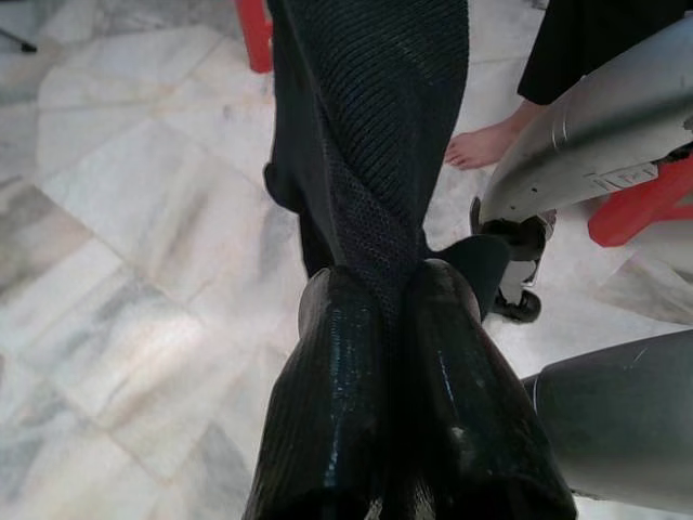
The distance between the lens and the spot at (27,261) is 0.936 meters.
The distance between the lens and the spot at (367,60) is 0.084 meters.
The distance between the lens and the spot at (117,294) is 0.889 meters.
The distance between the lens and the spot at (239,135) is 1.002 meters.
